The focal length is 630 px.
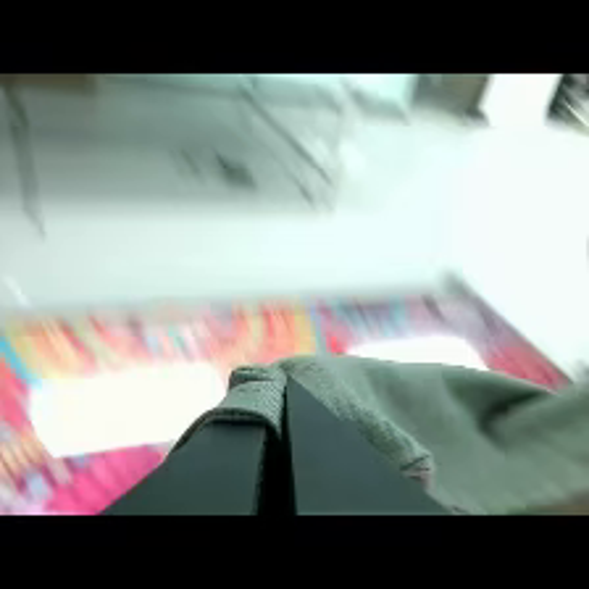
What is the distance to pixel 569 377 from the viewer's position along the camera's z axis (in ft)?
4.088

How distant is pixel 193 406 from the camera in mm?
907
